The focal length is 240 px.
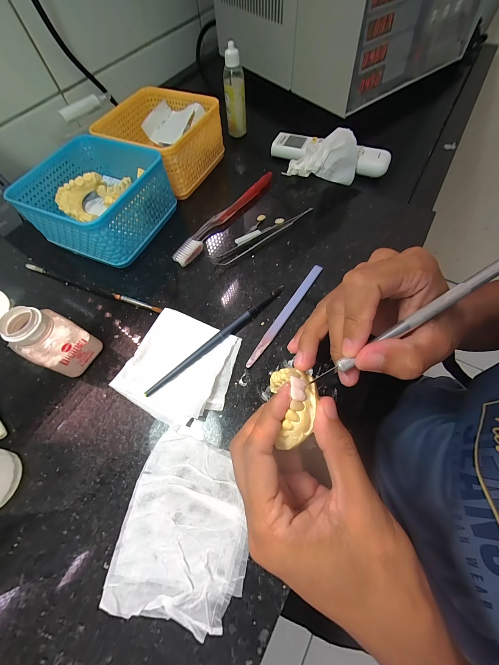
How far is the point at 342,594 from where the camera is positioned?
112 millimetres

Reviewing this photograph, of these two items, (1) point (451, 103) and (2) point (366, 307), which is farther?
(1) point (451, 103)

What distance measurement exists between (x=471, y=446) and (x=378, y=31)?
0.547m

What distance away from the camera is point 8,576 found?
16.6 centimetres

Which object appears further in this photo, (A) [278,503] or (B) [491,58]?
(B) [491,58]

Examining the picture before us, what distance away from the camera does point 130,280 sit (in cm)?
27.5

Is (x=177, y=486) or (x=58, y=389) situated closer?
(x=177, y=486)

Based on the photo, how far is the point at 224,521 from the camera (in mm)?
174

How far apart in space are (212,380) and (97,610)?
0.163m

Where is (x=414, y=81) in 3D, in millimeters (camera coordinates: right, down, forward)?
(291, -442, 424)

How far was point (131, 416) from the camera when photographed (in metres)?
0.210

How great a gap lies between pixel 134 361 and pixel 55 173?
10.38 inches

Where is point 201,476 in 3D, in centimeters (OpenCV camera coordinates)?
(-3.7, 11.2, 18.7)

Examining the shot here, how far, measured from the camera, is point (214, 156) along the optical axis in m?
0.349

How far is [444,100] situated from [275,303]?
2.316 feet

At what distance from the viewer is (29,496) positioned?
0.614ft

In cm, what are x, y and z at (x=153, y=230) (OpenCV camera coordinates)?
(-11.8, -12.6, 29.7)

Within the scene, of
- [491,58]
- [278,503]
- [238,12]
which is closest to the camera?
[278,503]

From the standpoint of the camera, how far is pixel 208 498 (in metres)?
0.181

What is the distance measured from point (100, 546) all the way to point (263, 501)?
0.457 ft

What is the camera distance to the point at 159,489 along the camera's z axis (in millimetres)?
185

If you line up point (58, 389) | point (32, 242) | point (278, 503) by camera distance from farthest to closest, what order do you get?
point (32, 242) > point (58, 389) > point (278, 503)

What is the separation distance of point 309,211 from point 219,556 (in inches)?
13.55
